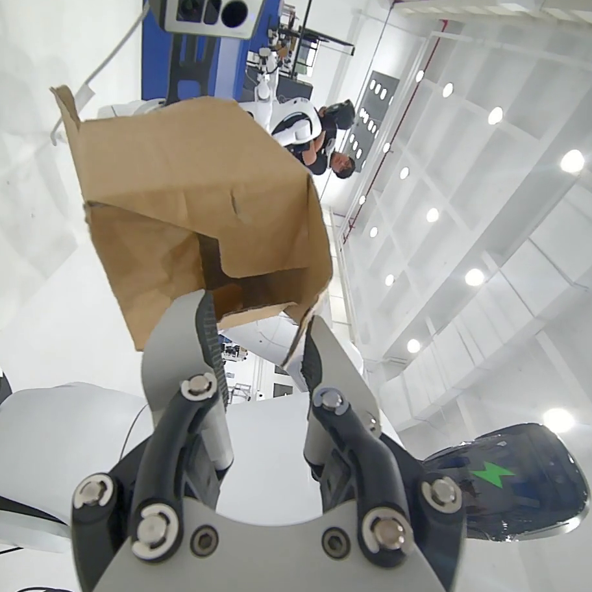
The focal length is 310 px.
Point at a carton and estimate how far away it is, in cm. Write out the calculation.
Pixel: (189, 188)
Edges: (89, 229), (307, 170)
Apparent span = √((307 - 89)² + (229 - 170)²) = 226 px
Actual span ≈ 8.2 cm
Depth = focal length · actual span / apparent span = 310 · 8.2 / 226 = 11.2 cm
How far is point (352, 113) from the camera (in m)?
2.167
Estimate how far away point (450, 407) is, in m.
5.185
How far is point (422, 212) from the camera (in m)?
5.691
